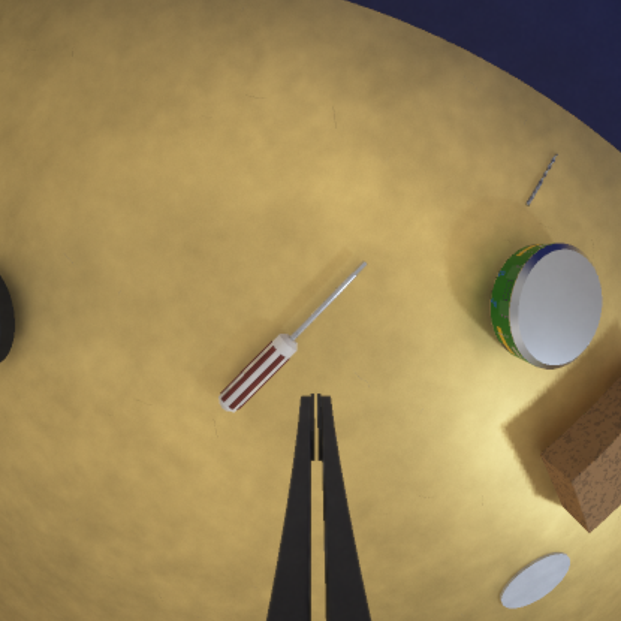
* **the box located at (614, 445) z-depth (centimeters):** 20.7
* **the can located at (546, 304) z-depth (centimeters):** 20.4
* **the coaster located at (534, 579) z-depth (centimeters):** 28.0
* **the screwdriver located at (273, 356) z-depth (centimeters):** 22.5
